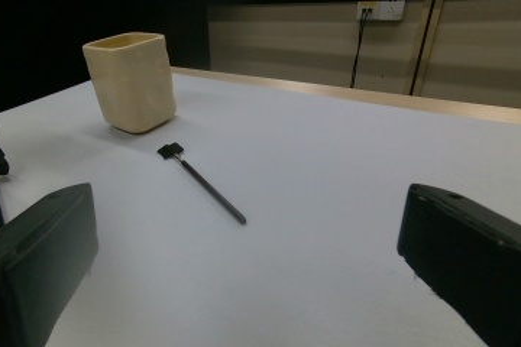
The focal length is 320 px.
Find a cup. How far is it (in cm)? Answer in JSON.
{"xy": [128, 60], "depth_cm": 35.7}
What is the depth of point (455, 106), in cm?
42.8
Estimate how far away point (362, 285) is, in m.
0.194
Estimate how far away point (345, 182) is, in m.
0.281
